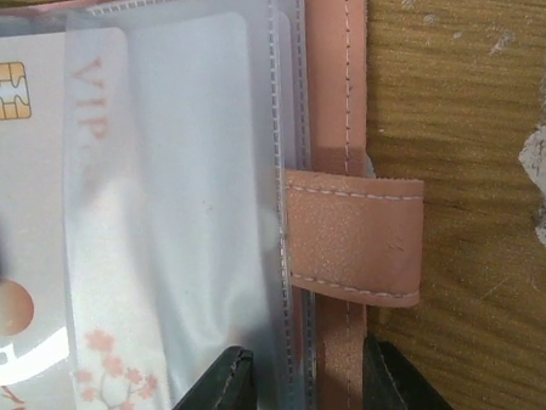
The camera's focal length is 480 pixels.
Pixel column 217, row 159 is at a depth of 3.5 inches.
In this image, the depth of pixel column 135, row 140 is roughly 3.7 inches.
A string stretched from pixel column 219, row 83 to pixel column 362, row 66 would measure 1.1 inches.
The Euclidean distance from pixel column 217, row 159 to pixel column 471, row 167 measures 1.8 inches.
Seen from the camera, pixel column 439, row 122 lies at a depth of 3.4 inches.
The distance between the lens and pixel column 362, row 66 is 3.5 inches.
